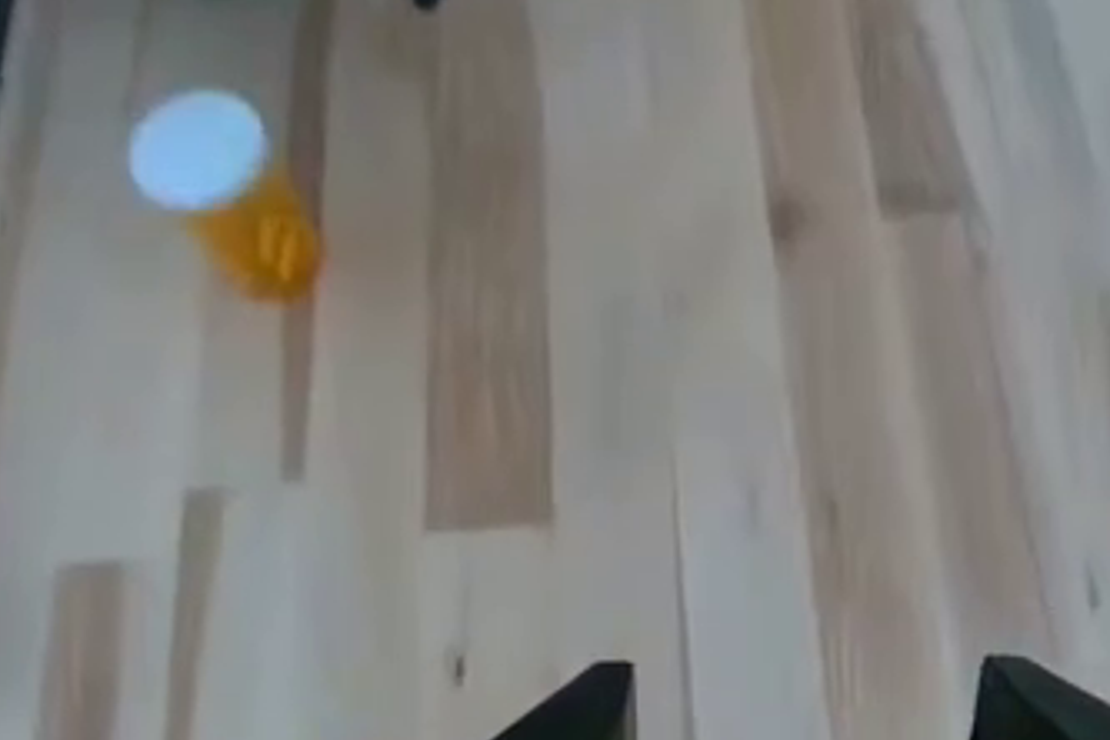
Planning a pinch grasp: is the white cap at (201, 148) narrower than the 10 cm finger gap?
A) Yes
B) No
A
